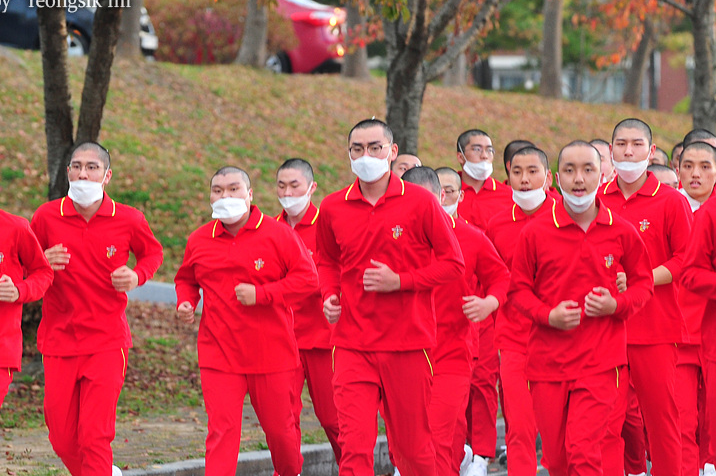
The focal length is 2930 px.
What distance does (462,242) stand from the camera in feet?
56.1

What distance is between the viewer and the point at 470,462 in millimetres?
20978

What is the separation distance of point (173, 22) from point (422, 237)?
40713 mm

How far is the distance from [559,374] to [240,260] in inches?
134

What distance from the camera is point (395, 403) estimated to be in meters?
15.1

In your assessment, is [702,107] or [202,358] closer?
[202,358]

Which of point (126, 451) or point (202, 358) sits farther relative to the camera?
point (126, 451)

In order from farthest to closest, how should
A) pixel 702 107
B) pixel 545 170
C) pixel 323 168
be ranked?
pixel 323 168, pixel 702 107, pixel 545 170

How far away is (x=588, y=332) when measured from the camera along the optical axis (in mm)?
14556

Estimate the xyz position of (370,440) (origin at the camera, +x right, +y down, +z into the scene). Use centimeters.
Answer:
(6, 102, 1480)

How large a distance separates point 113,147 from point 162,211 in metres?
3.67

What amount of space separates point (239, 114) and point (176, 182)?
7.90 meters

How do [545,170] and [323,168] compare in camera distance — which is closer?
[545,170]

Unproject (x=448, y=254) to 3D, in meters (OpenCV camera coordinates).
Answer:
(0.47, 0.08, 15.06)

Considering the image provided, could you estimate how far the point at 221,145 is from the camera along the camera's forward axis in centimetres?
4446

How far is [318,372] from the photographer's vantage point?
19096 mm

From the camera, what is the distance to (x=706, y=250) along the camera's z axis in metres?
15.0

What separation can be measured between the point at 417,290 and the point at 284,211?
184 inches

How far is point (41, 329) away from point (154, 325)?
15.2 metres

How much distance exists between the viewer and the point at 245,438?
23.0 meters

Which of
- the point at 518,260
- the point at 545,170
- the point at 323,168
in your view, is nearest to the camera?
the point at 518,260

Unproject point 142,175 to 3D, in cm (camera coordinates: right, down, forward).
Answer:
(-293, -85, 3994)

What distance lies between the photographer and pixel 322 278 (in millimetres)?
15536
